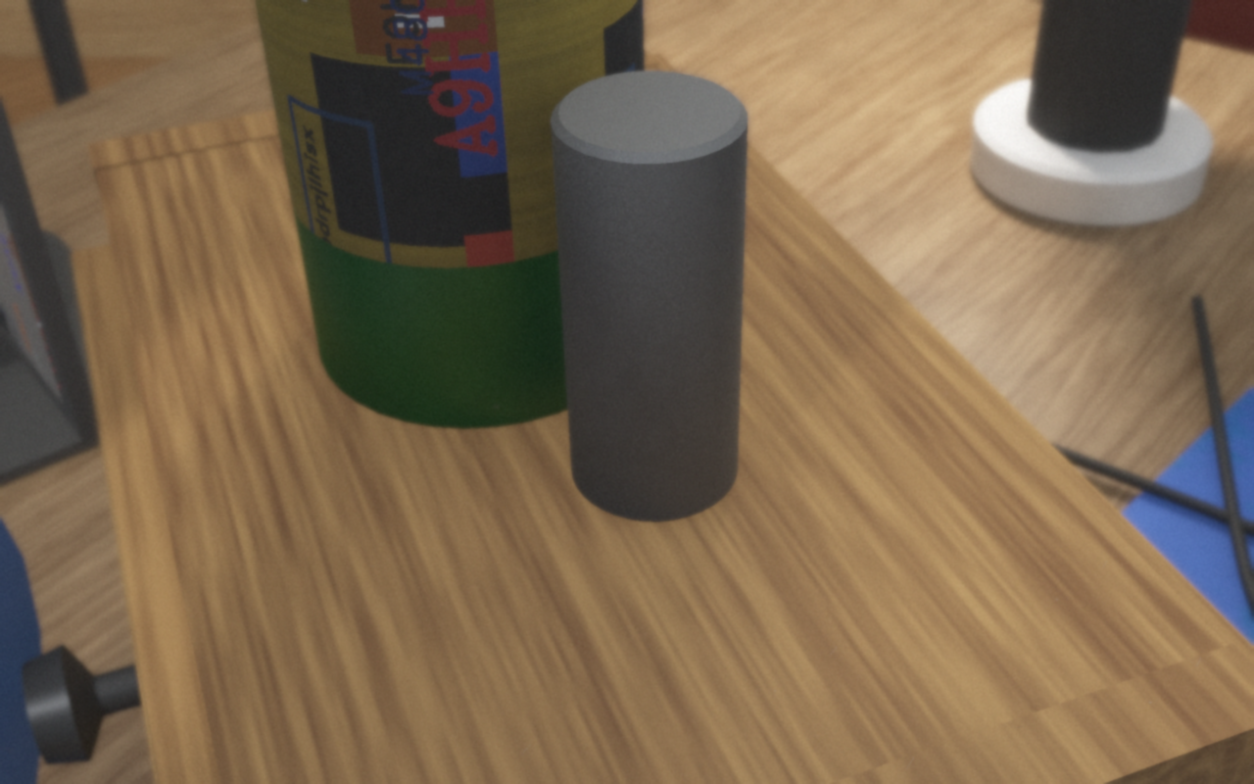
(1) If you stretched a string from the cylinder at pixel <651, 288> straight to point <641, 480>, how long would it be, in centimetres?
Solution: approx. 4.3 cm
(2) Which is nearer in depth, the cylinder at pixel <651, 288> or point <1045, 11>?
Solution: the cylinder at pixel <651, 288>
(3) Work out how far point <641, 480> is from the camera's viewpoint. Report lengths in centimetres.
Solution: approx. 27.5 cm
